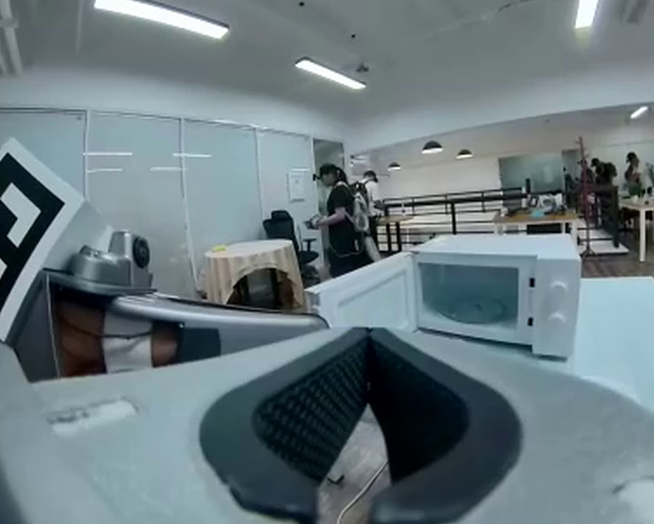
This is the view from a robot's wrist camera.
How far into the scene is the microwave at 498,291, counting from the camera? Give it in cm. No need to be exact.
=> 77 cm.
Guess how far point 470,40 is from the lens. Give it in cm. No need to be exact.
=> 269 cm.
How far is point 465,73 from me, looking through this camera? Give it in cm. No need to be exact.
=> 300 cm.
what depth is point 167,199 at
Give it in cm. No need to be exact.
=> 283 cm.
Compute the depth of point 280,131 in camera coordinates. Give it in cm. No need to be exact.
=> 374 cm.
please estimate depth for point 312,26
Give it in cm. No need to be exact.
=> 253 cm.
